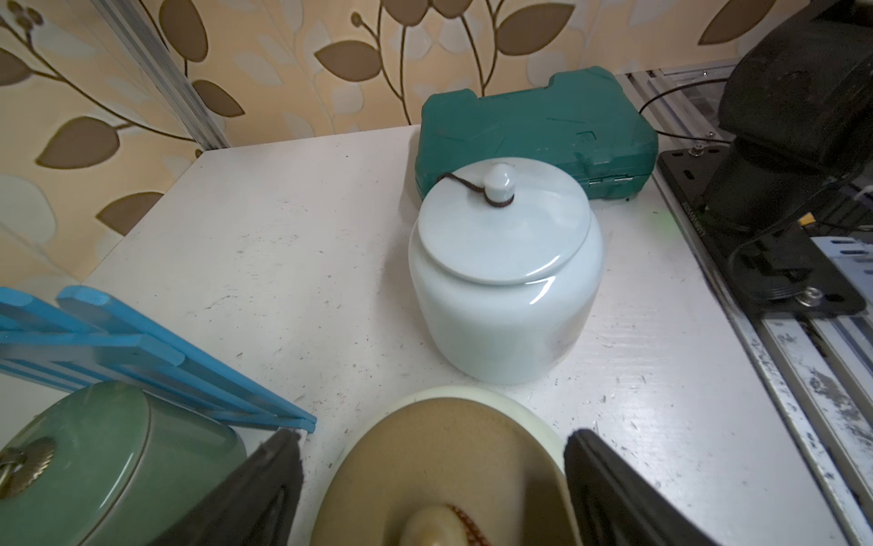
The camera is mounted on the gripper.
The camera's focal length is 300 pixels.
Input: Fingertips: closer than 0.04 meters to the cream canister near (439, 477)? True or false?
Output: true
